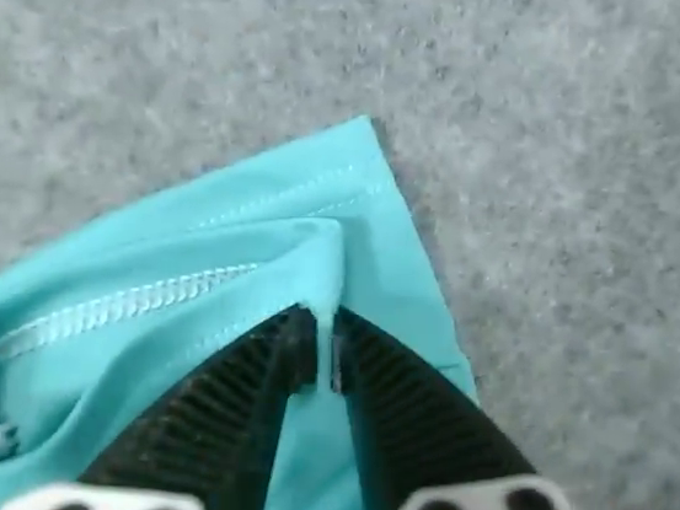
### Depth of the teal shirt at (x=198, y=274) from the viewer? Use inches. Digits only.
4.8

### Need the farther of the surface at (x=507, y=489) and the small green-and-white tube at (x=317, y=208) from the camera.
Not in this picture.

